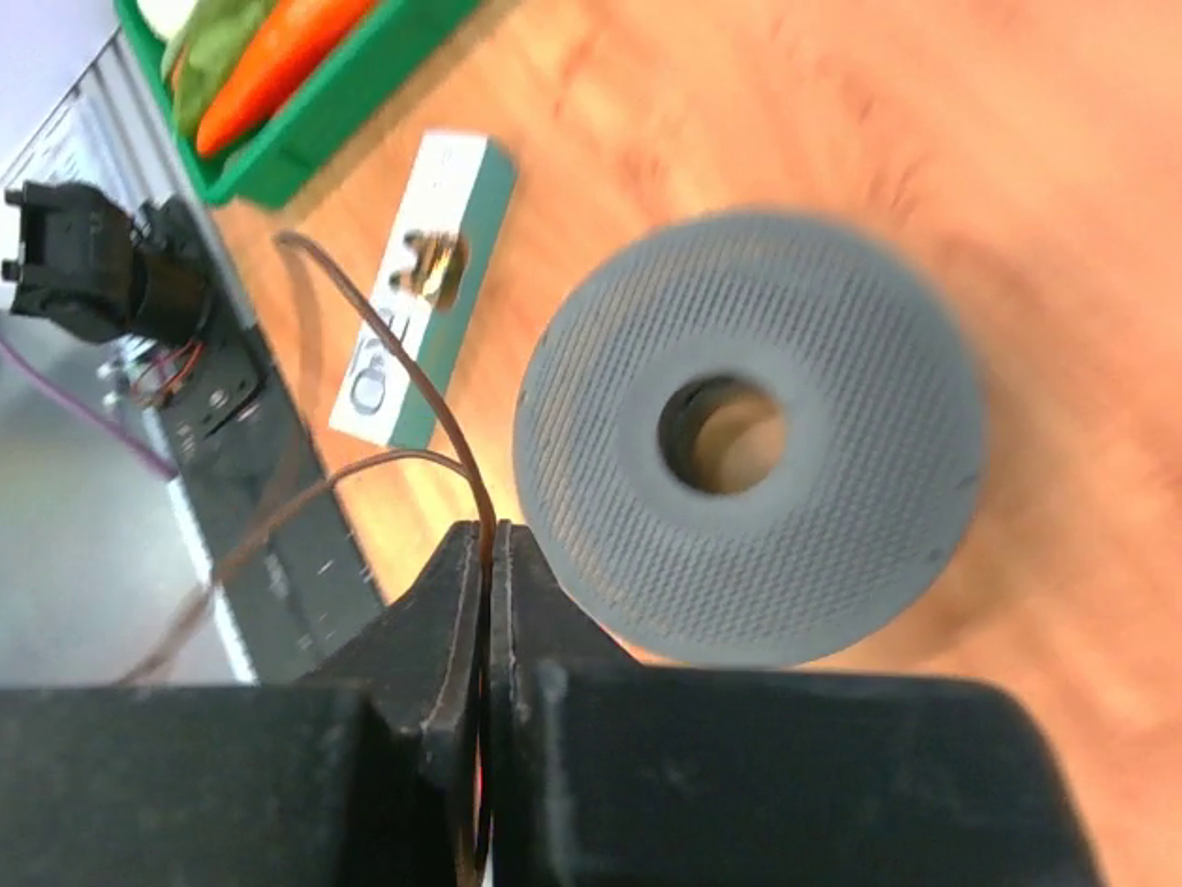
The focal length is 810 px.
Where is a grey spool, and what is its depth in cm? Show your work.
Pixel: (750, 577)
Edges: (515, 439), (981, 439)
Size in pixels = 981 - 515 = 466 px
Real size ≈ 19.4 cm
Distance from the camera = focal length * real size / size in pixels = 810 * 19.4 / 466 = 33.7 cm
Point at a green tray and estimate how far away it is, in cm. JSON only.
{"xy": [264, 168], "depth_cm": 54.8}
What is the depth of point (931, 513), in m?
0.302
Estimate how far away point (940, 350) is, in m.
0.307
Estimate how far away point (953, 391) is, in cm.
30.3
